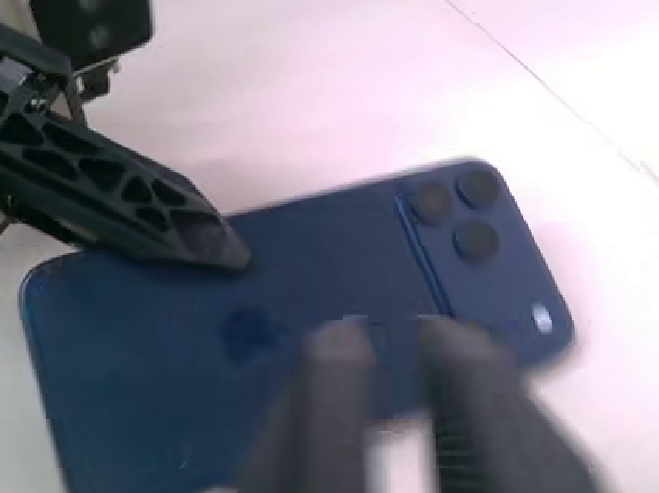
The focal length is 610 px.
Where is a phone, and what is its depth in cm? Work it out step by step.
Position in the image: (115, 360)
Endpoints: (45, 405), (534, 242)
Size in the image = √((534 − 45)² + (405 − 242)²) = 515 px
Physical size ≈ 14.9 cm
Depth = focal length × physical size / size in the image = 610 × 14.9 / 515 = 17.6 cm
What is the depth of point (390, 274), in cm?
18.3
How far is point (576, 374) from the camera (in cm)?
19.7
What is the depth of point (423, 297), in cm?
18.2
